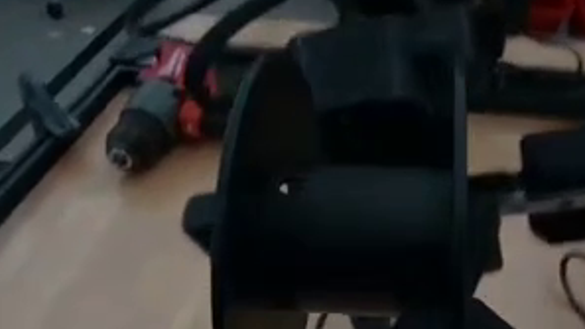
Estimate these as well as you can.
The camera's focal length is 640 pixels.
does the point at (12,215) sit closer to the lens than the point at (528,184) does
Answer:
Nope.
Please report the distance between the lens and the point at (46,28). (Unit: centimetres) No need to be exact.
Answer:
Approximately 276 centimetres.
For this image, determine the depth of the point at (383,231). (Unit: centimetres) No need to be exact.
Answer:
Approximately 11 centimetres.
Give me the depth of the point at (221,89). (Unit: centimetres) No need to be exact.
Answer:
Approximately 61 centimetres.
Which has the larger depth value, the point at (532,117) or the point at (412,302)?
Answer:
The point at (532,117).
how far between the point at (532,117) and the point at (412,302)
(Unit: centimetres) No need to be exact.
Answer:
Approximately 55 centimetres.
